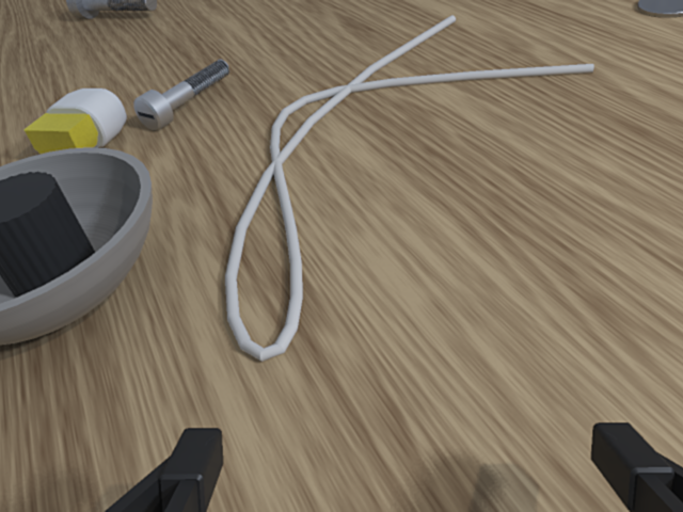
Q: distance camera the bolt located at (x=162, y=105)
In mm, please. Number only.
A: 263
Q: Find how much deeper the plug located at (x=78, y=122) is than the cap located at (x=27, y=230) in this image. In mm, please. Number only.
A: 75
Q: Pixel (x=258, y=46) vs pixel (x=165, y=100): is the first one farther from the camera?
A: yep
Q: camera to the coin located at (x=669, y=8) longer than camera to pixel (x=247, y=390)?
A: yep
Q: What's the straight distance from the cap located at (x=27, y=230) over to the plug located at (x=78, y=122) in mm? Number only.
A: 89
